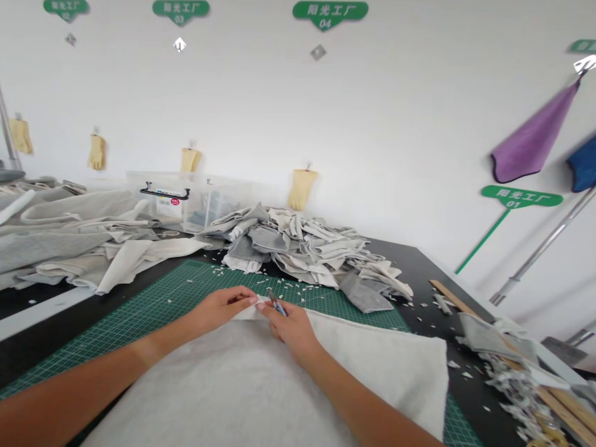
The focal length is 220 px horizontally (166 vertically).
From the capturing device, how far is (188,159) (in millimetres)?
1315

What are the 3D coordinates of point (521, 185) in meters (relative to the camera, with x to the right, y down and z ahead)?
(1.058, -0.240, 1.203)

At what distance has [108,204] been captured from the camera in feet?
2.178

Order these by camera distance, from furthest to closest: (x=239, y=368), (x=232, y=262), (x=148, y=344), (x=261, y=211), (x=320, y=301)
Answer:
(x=261, y=211)
(x=232, y=262)
(x=320, y=301)
(x=239, y=368)
(x=148, y=344)

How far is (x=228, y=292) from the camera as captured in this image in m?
0.391

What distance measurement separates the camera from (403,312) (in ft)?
1.977

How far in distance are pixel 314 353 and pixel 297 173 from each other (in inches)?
46.43

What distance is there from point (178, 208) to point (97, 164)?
143.8cm

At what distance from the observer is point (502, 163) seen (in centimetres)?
115.7

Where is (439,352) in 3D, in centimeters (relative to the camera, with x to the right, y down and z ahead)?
(28.7, 35.1, 46.7)

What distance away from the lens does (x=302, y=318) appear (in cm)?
37.9

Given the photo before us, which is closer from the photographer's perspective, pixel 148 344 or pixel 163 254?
pixel 148 344

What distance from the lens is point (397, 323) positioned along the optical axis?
539mm

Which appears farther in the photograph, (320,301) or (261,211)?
(261,211)

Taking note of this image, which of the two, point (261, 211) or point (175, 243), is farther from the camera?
point (261, 211)

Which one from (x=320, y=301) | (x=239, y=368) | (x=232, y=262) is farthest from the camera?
(x=232, y=262)

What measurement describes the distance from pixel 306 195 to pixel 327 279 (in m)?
0.793

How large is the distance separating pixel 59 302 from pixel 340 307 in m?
0.605

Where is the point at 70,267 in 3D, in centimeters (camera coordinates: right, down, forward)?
(-50.3, 12.9, 41.0)

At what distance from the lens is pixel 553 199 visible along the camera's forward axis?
1231 mm

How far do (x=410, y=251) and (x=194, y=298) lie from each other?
3.761 ft

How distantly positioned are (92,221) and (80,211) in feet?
0.332

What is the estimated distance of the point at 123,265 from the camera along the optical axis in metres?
0.469
